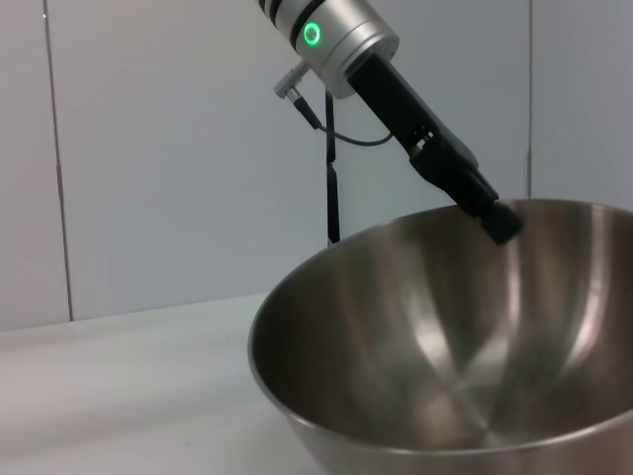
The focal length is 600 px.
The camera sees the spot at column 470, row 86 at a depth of 0.71 m.
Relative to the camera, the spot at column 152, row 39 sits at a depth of 0.83 m.
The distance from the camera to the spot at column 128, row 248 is 0.85 m.
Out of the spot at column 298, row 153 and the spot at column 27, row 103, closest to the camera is the spot at column 27, row 103.
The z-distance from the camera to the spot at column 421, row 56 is 0.78 m.
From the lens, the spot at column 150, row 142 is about 0.84 m away.
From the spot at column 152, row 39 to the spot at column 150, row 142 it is 0.14 m.
